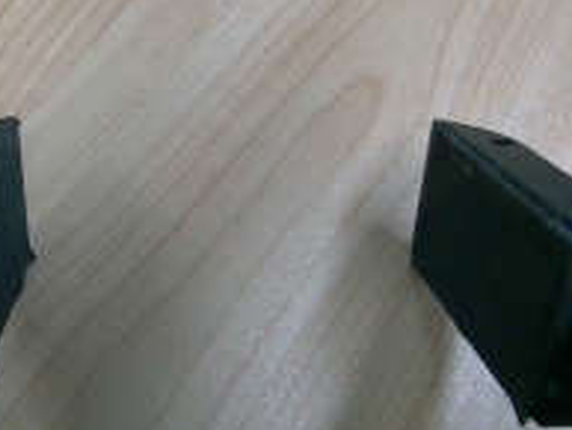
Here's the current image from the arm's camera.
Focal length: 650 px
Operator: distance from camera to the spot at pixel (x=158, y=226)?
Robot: 4.2 inches
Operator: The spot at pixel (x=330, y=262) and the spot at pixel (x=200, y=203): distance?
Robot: 0.9 inches
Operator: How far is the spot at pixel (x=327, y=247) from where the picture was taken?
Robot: 4.3 inches
